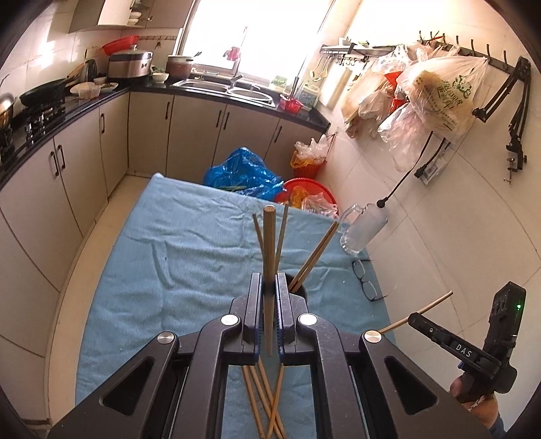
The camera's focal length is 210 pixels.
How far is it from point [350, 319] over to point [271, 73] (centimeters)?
roughly 189.5 centimeters

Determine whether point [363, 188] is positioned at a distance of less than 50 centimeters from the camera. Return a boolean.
False

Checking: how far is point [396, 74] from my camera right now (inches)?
Roughly 21.2 inches.

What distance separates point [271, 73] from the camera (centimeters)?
Point [271, 73] sits about 148.6 centimeters away.

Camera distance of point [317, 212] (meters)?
It's about 0.968 meters away.

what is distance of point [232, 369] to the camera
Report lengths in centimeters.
It's 28.6 centimeters away.

